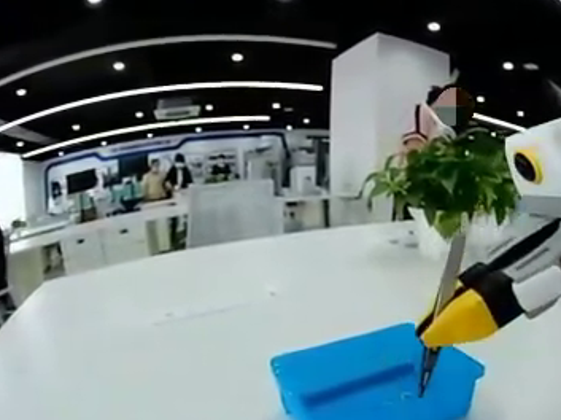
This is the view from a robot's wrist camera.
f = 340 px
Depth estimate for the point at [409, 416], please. 8.1 in.
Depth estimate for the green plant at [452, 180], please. 25.7 in.
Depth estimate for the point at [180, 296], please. 26.0 in.
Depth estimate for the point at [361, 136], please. 123.9 in.
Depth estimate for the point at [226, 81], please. 184.5 in.
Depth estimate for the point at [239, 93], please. 201.7 in.
